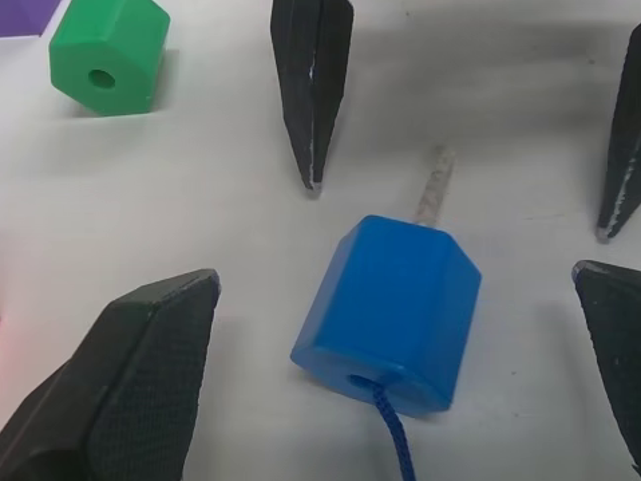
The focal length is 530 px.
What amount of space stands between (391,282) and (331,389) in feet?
0.097

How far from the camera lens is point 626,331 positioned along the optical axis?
3.15 inches

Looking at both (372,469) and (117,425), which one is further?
(372,469)

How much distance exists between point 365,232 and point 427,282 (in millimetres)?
17

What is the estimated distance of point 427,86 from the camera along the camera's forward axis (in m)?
0.162

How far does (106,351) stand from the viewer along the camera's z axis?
6.8cm

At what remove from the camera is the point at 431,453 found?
4.16 inches

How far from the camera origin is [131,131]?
0.175 m

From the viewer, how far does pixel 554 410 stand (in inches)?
4.15

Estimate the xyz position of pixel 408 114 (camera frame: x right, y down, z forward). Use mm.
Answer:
(27, -38, 157)

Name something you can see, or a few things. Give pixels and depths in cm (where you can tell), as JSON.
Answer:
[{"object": "dark blue lace", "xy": [408, 478]}, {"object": "blue block", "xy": [388, 312], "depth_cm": 9.6}]

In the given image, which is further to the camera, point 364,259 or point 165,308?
point 364,259

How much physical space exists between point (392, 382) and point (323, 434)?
0.025 meters

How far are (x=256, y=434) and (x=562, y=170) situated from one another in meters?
0.102

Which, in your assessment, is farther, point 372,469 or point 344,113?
point 344,113

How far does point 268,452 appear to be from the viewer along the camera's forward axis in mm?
112

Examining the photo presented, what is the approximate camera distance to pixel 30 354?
136 millimetres

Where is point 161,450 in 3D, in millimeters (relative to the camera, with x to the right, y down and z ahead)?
(-22, 29, 74)
